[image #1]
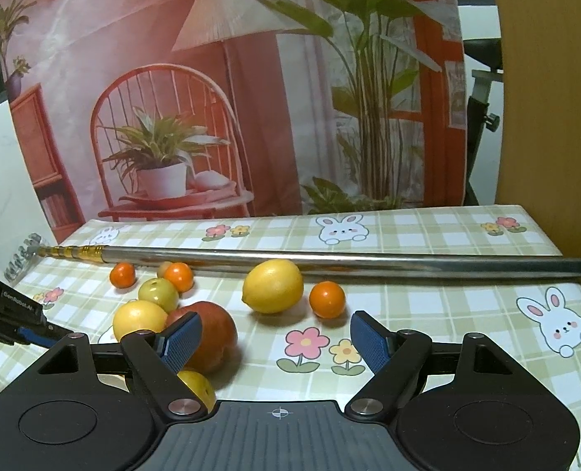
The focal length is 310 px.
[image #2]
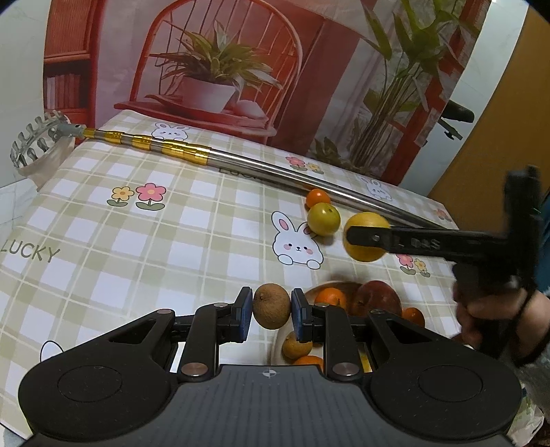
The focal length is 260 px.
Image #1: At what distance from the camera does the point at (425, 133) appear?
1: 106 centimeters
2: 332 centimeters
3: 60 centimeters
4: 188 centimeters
3: 60 centimeters
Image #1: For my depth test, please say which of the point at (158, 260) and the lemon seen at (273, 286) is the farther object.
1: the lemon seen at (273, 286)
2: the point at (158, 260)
2: the point at (158, 260)
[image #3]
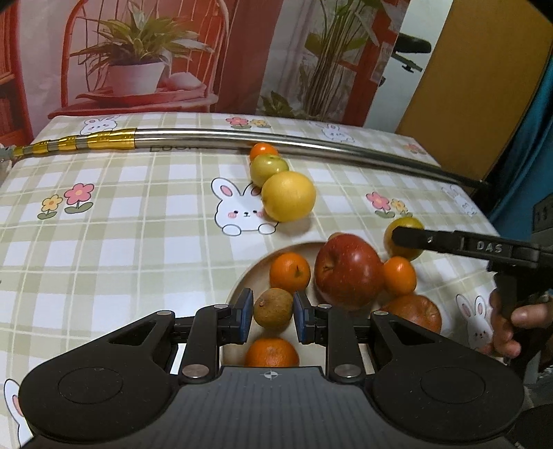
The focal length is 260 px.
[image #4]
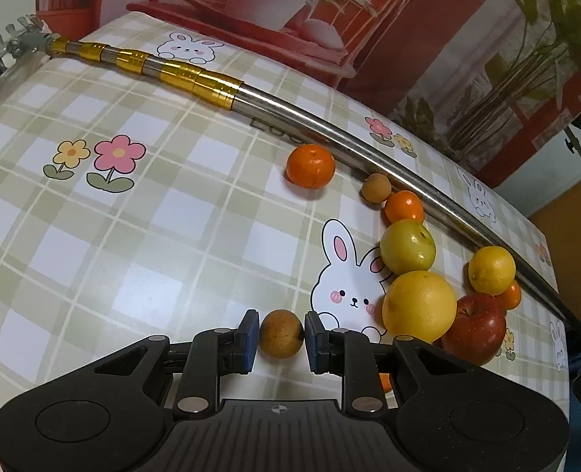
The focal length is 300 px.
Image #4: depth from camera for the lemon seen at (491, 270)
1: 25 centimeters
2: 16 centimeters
1: 25 centimeters
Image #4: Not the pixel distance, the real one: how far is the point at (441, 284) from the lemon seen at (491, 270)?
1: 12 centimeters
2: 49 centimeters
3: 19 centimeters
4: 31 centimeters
1: 12 centimeters
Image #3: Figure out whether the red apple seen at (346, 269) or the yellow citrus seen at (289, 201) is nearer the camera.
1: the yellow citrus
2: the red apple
2: the red apple
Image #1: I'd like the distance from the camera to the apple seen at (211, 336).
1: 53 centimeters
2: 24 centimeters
2: 24 centimeters
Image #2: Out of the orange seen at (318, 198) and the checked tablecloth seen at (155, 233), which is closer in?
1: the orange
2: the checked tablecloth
2: the checked tablecloth
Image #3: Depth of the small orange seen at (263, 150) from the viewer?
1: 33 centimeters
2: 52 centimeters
1: 33 centimeters
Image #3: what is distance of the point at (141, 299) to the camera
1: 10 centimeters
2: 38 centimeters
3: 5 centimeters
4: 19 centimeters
4: 19 centimeters
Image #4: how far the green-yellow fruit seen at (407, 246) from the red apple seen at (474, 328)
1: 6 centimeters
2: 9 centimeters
2: 9 centimeters
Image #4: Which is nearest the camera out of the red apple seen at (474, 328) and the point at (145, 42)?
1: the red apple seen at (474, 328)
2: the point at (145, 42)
1: the red apple seen at (474, 328)
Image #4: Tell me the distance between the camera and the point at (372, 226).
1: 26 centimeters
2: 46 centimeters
1: 26 centimeters
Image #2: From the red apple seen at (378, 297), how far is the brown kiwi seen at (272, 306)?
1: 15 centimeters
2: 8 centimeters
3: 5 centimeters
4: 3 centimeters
1: 15 centimeters
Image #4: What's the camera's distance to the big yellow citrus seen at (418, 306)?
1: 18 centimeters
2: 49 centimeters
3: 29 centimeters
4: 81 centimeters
1: 18 centimeters
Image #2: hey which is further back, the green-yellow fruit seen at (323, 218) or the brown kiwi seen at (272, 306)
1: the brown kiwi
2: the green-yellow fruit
2: the green-yellow fruit
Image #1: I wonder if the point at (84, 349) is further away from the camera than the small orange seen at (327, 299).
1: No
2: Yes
1: No
